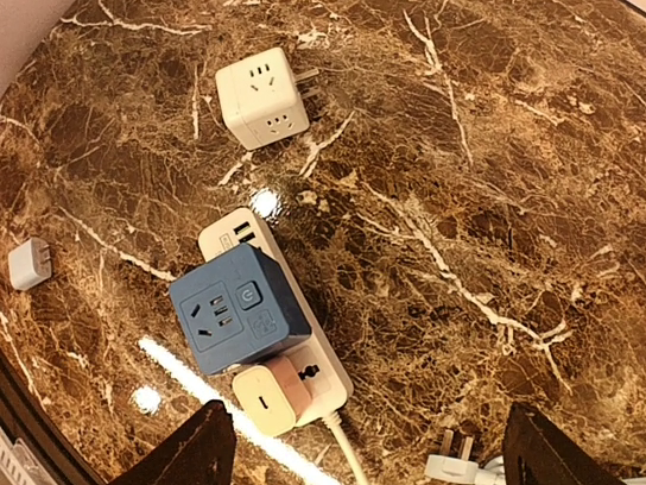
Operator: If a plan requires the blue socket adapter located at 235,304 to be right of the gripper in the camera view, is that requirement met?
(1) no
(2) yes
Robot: (1) no
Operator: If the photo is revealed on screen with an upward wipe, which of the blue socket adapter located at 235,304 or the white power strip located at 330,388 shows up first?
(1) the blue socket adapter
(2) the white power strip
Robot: (2) the white power strip
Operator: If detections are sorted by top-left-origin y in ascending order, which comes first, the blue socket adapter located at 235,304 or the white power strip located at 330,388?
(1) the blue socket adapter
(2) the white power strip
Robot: (1) the blue socket adapter
